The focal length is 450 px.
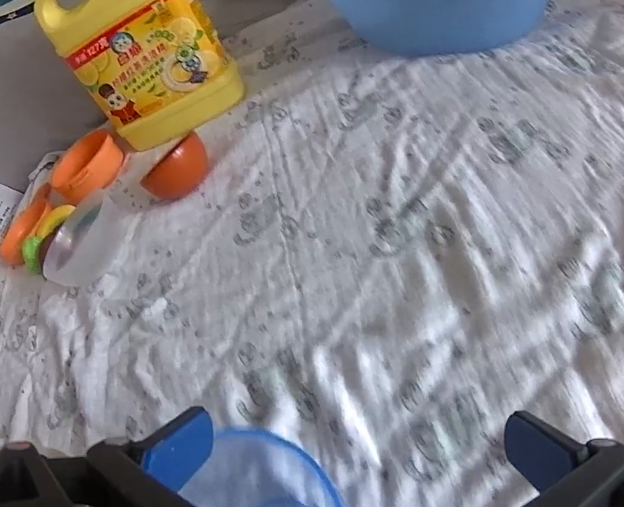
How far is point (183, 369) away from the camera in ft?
0.92

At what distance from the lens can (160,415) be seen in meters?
0.26

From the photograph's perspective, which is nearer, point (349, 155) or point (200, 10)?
point (349, 155)

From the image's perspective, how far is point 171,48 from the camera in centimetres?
39.6

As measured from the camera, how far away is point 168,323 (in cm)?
30.9

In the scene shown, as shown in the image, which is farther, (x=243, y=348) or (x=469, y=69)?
(x=469, y=69)

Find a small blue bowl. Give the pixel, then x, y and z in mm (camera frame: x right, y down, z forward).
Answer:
(272, 487), at (-22, 119, 210)

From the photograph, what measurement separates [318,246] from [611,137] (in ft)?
0.71

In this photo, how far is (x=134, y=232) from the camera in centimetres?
38.8

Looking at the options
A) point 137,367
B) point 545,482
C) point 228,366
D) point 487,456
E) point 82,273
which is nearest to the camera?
point 545,482

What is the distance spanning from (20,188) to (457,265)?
2.493ft

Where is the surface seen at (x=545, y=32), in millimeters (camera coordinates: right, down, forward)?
(209, -214, 347)

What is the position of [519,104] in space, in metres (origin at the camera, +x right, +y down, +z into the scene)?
(0.152, -0.116, 0.303)

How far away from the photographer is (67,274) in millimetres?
371

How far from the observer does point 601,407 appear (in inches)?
6.57

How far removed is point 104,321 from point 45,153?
462 millimetres

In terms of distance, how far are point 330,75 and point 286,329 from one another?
0.850 ft

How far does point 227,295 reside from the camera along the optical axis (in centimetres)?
30.3
